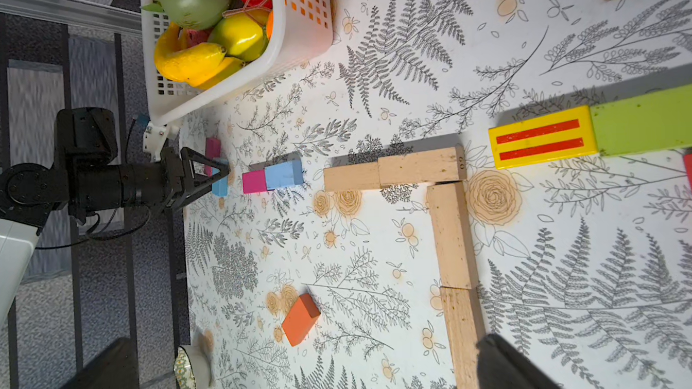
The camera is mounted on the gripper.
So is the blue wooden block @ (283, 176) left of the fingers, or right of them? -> left
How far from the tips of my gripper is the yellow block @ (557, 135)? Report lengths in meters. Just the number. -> 0.211
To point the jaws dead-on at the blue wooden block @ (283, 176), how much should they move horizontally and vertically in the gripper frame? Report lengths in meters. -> left 0.028, down 0.125
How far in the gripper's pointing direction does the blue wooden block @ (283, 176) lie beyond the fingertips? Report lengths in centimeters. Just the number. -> 31.7
